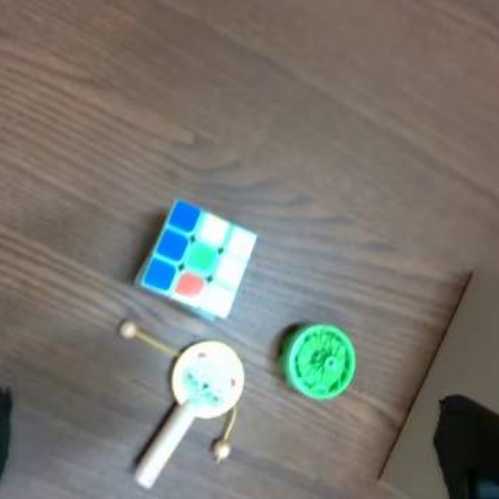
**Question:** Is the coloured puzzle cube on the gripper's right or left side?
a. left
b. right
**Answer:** a

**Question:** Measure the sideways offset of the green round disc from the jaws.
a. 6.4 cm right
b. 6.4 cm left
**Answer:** a

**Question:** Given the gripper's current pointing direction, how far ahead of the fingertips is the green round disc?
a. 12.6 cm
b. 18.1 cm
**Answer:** b

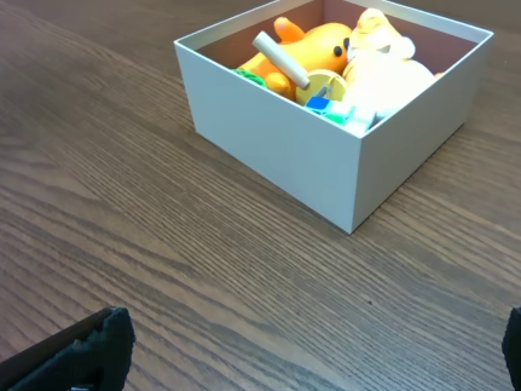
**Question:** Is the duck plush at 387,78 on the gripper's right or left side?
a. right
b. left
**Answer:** a

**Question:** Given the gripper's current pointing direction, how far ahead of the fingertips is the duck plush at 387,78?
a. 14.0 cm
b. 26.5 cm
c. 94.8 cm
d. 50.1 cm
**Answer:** b

